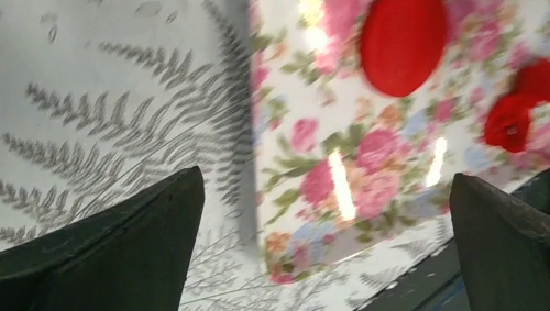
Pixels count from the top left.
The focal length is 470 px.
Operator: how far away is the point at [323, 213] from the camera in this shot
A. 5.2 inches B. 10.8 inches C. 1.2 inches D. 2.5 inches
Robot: B
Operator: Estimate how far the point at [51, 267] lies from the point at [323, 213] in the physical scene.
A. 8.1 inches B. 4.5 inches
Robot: A
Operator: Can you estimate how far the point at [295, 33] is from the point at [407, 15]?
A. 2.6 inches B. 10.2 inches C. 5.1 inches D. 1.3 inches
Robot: A
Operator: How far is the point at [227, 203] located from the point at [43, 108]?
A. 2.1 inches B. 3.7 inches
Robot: B
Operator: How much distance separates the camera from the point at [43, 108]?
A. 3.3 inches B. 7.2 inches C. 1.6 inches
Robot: B
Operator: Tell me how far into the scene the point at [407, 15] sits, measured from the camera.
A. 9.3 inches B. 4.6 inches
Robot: A
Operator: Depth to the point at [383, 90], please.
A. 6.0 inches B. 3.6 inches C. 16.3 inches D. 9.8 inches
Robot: D
